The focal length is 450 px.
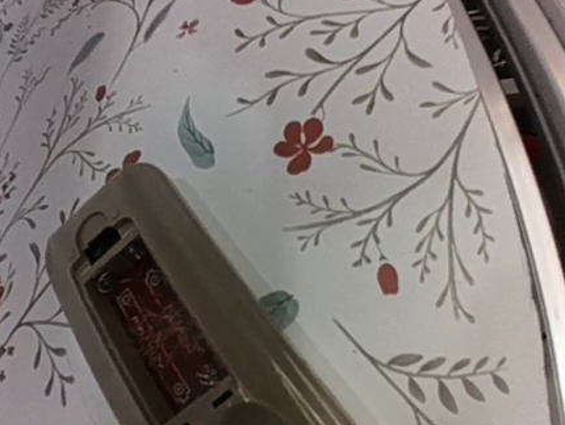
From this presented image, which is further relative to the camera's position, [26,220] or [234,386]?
[26,220]

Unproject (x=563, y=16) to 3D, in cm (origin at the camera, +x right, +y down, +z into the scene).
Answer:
(10.0, -7.2, 13.0)

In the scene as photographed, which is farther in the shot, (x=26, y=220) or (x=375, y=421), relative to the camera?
(x=26, y=220)

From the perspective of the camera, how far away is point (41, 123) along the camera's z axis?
0.584ft

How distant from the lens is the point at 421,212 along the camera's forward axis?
0.12m

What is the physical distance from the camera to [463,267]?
0.357ft

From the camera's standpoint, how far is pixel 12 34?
223mm

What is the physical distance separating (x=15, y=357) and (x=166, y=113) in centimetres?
10.4

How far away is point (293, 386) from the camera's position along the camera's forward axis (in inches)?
3.45

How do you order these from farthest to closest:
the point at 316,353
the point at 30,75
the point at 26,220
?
the point at 30,75
the point at 26,220
the point at 316,353

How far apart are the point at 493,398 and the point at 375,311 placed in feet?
0.12

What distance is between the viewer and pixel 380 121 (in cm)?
13.2

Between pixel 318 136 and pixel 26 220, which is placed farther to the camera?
pixel 26 220

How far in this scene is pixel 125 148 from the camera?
0.16 meters

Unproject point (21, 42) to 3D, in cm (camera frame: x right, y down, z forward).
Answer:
(-14.9, -9.8, 21.5)

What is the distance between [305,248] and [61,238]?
73 millimetres

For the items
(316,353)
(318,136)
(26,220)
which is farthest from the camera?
(26,220)

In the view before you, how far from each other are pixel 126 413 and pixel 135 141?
0.315ft

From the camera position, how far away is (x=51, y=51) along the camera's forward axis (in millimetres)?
199

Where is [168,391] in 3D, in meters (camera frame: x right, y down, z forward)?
(-0.027, 0.042, 0.097)

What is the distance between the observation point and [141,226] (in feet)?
0.37

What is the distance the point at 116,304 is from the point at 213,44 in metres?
0.11

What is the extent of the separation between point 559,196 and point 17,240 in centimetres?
19.1
